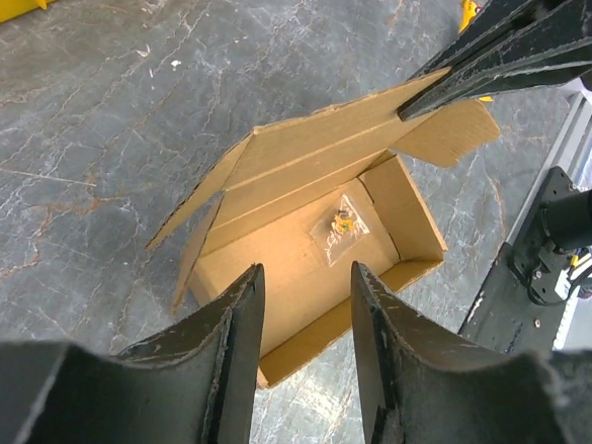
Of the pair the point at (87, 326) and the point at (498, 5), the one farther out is the point at (87, 326).
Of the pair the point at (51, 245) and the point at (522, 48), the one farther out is the point at (51, 245).
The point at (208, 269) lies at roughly 11 inches from the camera.
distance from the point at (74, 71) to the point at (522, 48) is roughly 11 inches
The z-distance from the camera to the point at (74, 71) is 11 inches.
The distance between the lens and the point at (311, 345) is 11 inches.
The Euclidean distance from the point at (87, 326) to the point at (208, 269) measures 3 inches.
